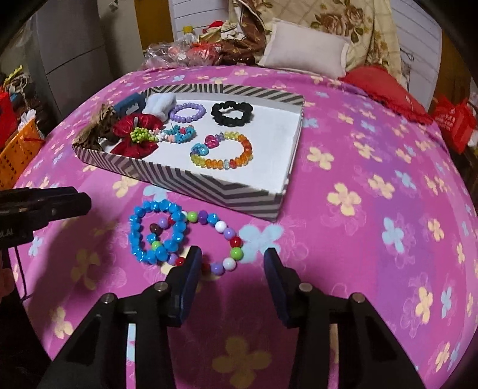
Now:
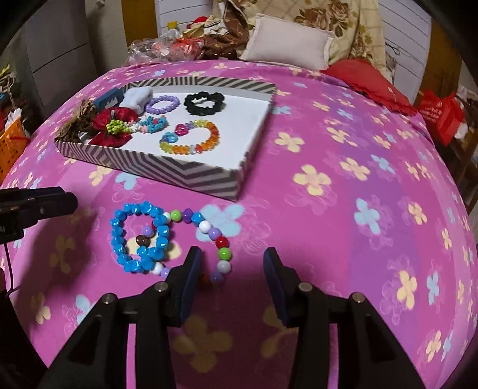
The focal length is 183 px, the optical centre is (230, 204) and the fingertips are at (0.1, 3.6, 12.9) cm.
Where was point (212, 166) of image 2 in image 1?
[257, 189]
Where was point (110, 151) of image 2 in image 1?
[138, 164]
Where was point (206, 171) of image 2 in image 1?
[249, 193]
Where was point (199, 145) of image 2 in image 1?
[233, 160]
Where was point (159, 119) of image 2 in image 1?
[186, 129]
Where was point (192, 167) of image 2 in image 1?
[235, 188]
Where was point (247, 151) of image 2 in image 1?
[288, 172]
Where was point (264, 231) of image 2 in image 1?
[303, 253]
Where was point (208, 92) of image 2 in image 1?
[235, 101]
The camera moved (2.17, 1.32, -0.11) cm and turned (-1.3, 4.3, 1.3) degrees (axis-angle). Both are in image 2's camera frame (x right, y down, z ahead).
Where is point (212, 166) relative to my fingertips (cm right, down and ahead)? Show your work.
Match in image 1: (257, 189)
Lens distortion: small
Corrected for the turn = (257, 189) rotated by (1.3, -4.3, -1.3) degrees = (243, 184)
Disparity in x = 243 - 212 = 31 px
Pixels from centre = 243 - 230 = 13 px
Depth = (focal length * move right - pixels from centre * move ahead) / disparity = (183 * 2.17 - 13 * (-0.11)) / 31 = (397.11 - (-1.43)) / 31 = 398.54 / 31 = 12.9 cm
Right of the camera = (x - centre x) * depth / focal length = (212 - 230) * 12.9 / 183 = -1.3 cm
Down from the camera = (y - centre y) * depth / focal length = (166 - 204) * 12.9 / 183 = -2.7 cm
Offset = (right, down, depth) - fingertips = (-1.3, -2.7, 12.9) - (0.1, 3.6, 12.9) = (-1.4, -6.3, 0.0) cm
If I closed now, would that point be between the fingertips? no
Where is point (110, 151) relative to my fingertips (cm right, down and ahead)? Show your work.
Match in image 1: (138, 164)
Lens distortion: too large to triangulate
Estimated depth ≈ 15.3 cm
Right of the camera ≈ -12.3 cm
Down from the camera ≈ -5.4 cm
Offset = (right, down, depth) - fingertips = (-12.3, -5.4, 15.3) - (0.1, 3.6, 12.9) = (-12.4, -9.0, 2.4) cm
If I closed now, would that point be between the fingertips? no
